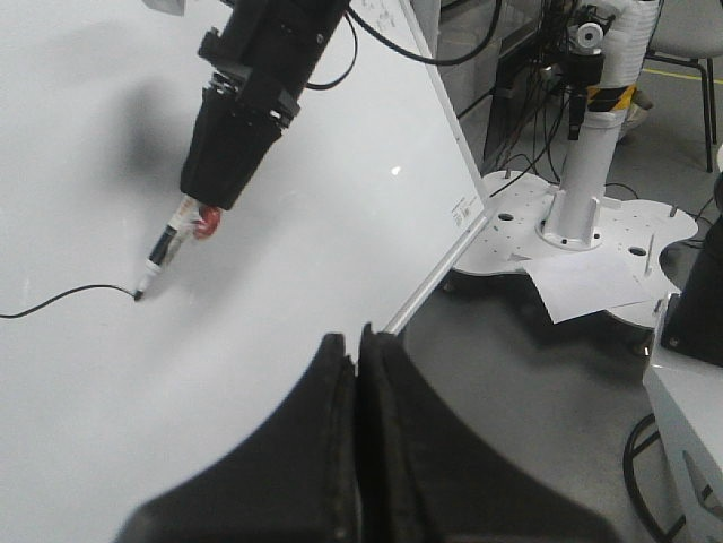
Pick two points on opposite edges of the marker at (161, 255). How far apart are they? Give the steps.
True size ~ 8.4 cm
Opposite edges: (134, 299), (196, 200)
Size in the image = sqrt((196 - 134)**2 + (299 - 200)**2) = 117 px
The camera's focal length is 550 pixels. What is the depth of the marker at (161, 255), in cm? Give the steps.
Depth = focal length * true size / size in the image = 550 * 8.4 / 117 = 39.5 cm
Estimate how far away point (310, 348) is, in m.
0.514
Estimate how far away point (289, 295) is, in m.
0.503
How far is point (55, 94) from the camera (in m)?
0.376
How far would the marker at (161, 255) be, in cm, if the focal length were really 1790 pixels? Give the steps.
Depth = focal length * true size / size in the image = 1790 * 8.4 / 117 = 128.5 cm
